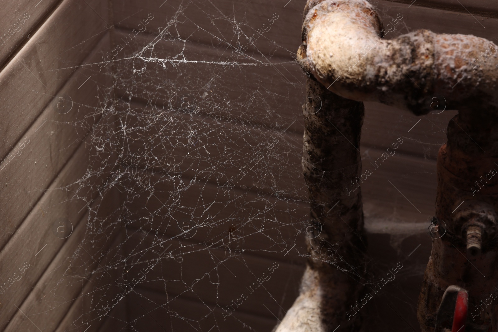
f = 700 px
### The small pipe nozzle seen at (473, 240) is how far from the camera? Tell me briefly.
38.1 cm or so.

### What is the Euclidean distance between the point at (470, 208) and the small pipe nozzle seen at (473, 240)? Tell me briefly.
My estimate is 2.3 cm.

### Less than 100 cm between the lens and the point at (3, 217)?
Yes

